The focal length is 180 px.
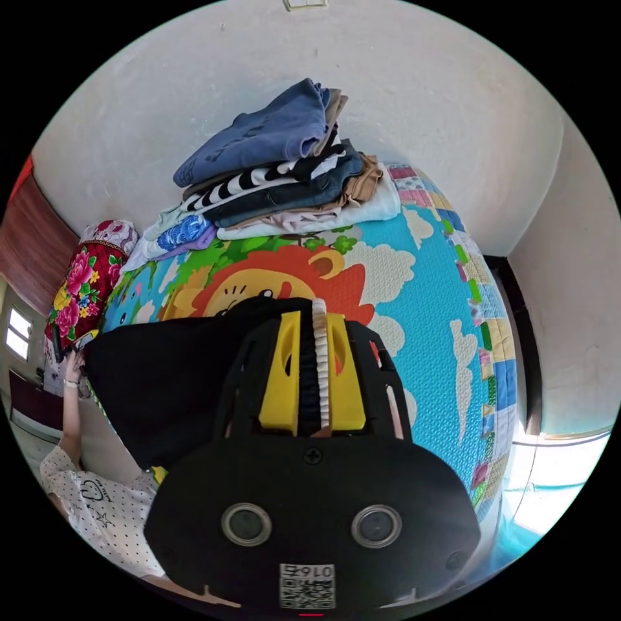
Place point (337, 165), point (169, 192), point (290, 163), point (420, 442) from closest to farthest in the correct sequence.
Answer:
point (420, 442), point (290, 163), point (337, 165), point (169, 192)

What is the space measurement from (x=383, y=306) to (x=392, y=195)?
0.927 feet

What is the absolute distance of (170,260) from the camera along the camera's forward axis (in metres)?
0.680

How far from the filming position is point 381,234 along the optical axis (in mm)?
434

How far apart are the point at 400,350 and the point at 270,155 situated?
0.464 m

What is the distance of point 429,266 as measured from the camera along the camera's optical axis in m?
0.357

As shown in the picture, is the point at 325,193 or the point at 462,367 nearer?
the point at 462,367

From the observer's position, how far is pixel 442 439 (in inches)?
8.66

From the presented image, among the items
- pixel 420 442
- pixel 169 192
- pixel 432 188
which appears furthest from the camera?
pixel 169 192

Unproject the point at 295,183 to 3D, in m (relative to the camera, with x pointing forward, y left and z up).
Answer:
(0.355, 0.040, 0.304)

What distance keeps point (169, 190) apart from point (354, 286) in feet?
4.122

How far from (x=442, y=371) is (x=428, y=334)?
73 millimetres

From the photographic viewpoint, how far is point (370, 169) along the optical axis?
0.380 m

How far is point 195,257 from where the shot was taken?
0.618m

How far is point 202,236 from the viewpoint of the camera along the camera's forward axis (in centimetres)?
58.1

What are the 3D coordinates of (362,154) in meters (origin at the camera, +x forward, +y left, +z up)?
(0.449, -0.163, 0.529)

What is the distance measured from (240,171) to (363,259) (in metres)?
0.380

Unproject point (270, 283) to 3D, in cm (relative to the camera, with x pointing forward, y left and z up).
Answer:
(44.7, 10.8, 8.1)

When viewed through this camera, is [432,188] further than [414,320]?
Yes

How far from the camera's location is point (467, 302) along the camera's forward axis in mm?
301

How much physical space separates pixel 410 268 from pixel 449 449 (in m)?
0.371

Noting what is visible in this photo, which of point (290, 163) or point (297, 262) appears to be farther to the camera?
point (297, 262)

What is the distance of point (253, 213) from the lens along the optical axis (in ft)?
1.579
